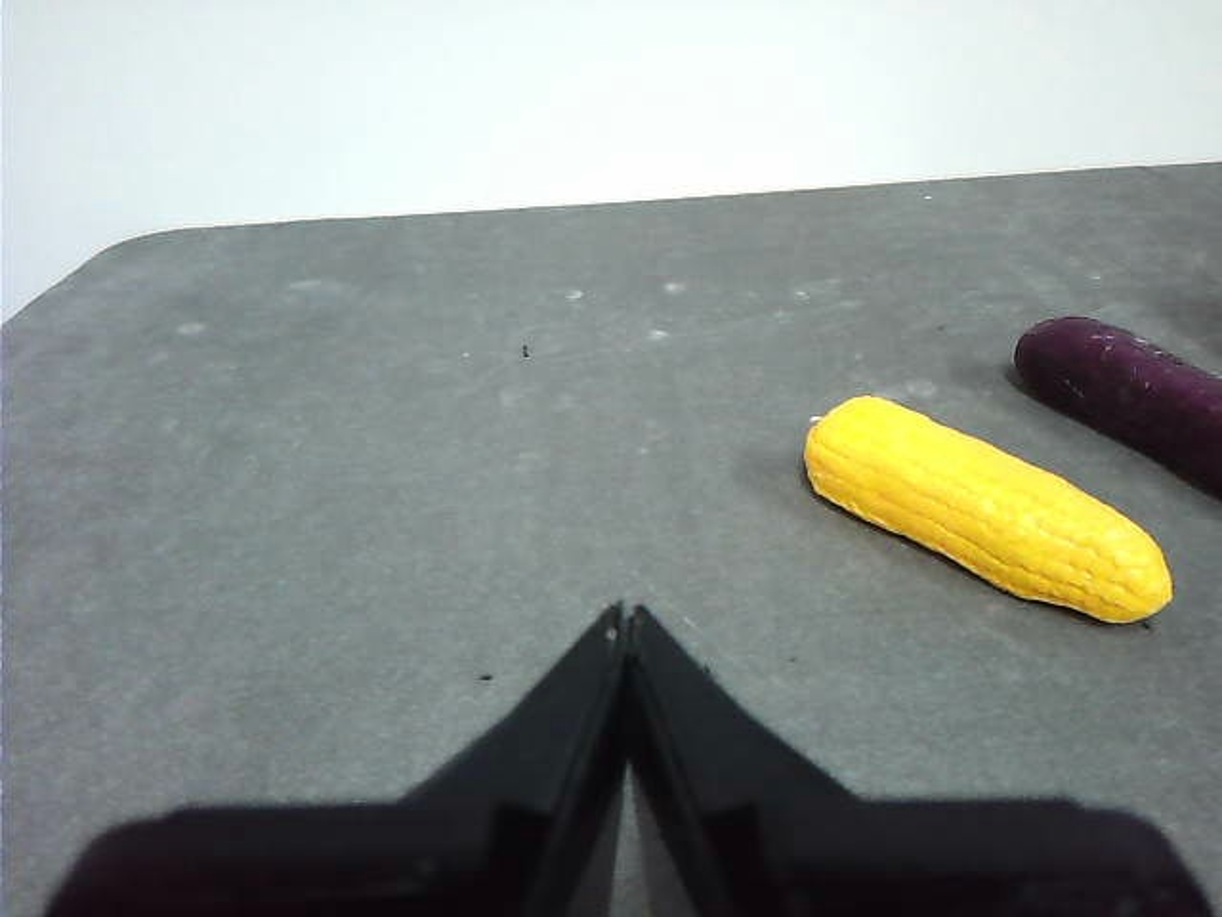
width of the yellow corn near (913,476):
42 mm.
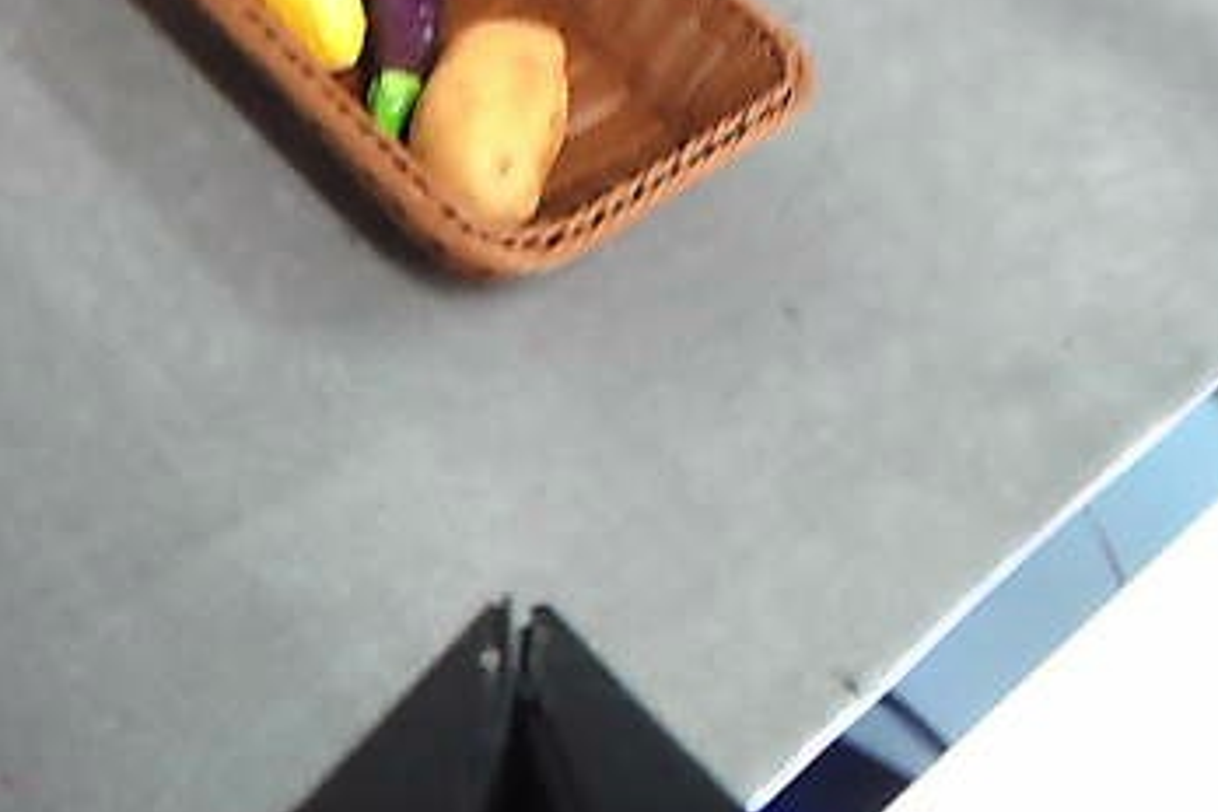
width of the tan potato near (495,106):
55 mm.
